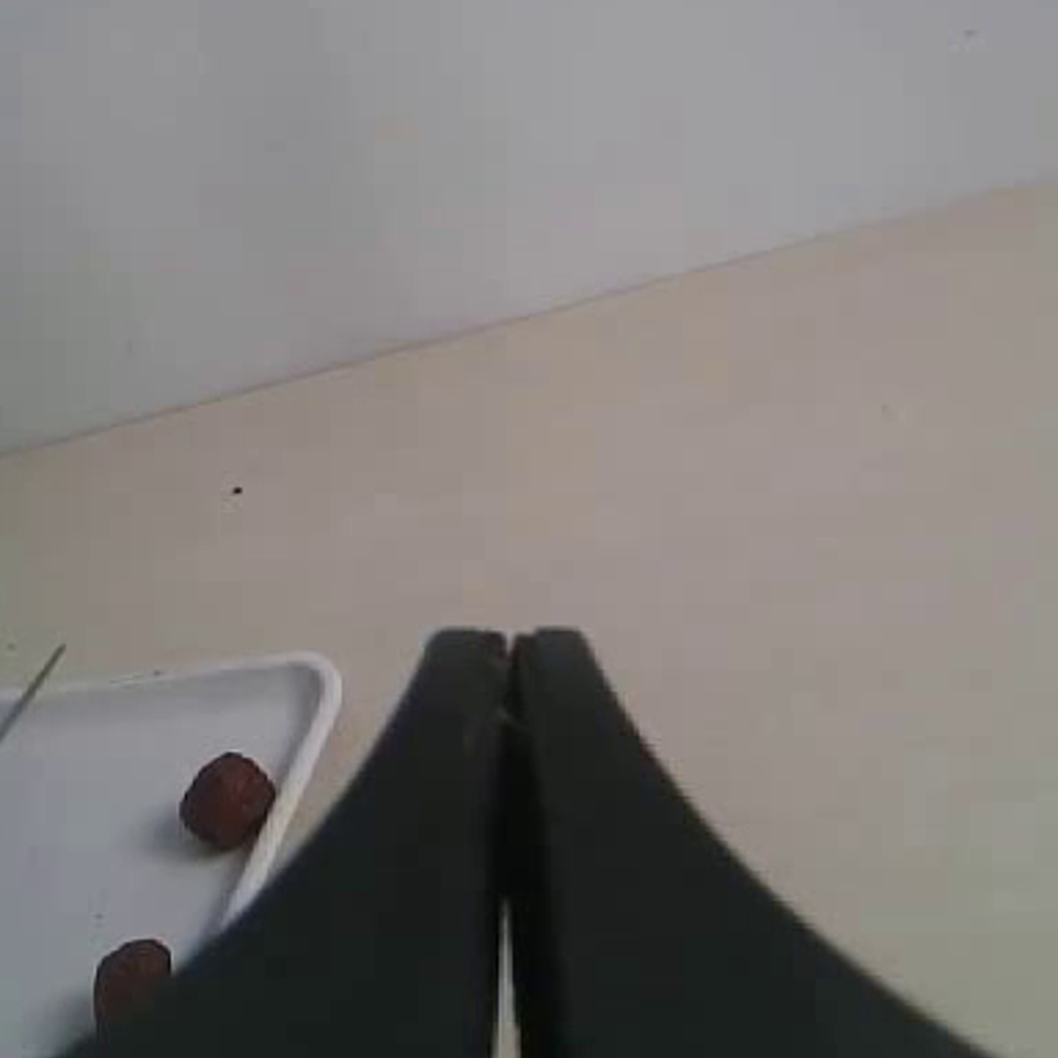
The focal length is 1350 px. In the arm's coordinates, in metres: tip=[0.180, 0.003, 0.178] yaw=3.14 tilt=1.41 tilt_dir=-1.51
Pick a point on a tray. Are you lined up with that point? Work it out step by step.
Tray: at (61, 861)
Where the gripper would land, going straight down: below the image
Gap right in the image ~ -0.227 m
Gap up in the image ~ 0.217 m
Image right, in the arm's axes = (cos(yaw), sin(yaw)) = (cos(3.14), sin(3.14)) = (-1.000, 0.002)
Image up, in the arm's axes = (-sin(yaw), cos(yaw)) = (-0.002, -1.000)
Move = gap right * image right + gap up * image up = -0.227 * (-1.000, 0.002) + 0.217 * (-0.002, -1.000) = (0.227, -0.217) m
New position = tip + move = (0.180, 0.003) + (0.227, -0.217) = (0.407, -0.214) m
Distance to move = sqrt(0.227**2 + (-0.217)**2) = 0.314 m
Lined up (within 0.02 m)? 0.314 >= 0.02, so no
